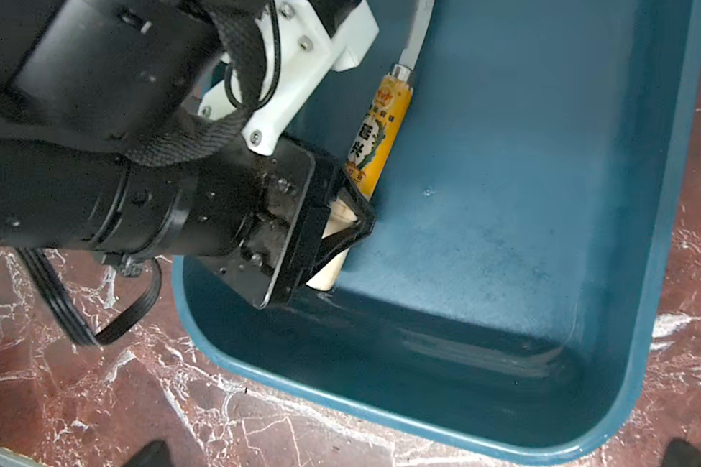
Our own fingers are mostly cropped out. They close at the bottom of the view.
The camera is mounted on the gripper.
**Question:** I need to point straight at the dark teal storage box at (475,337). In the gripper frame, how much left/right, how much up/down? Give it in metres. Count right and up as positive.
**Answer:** +0.037, -0.121

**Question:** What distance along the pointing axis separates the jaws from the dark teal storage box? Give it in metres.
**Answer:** 0.167

